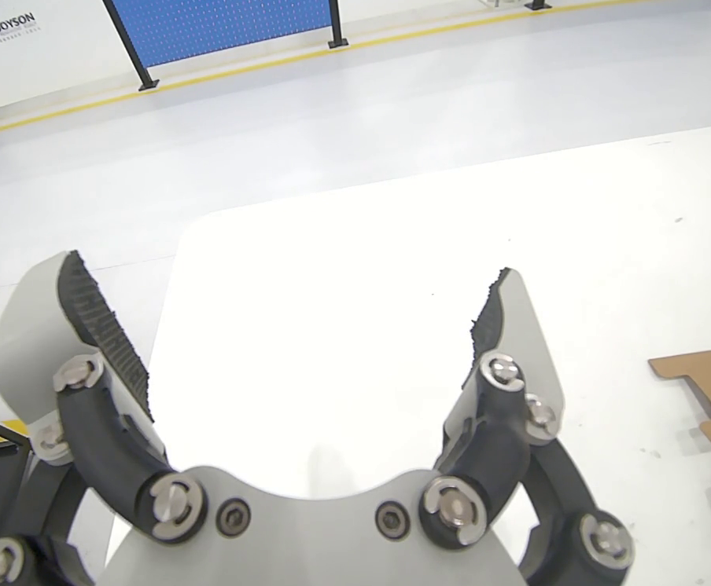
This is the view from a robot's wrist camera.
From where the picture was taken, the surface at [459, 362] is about 0.34 m away.
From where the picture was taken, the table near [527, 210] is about 0.44 m away.
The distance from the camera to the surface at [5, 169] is 2.05 m.
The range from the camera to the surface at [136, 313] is 1.33 m.
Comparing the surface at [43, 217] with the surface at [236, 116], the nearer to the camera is the surface at [43, 217].
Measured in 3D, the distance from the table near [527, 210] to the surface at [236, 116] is 2.11 m.
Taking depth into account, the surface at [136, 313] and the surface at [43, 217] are 1.00 m apart.
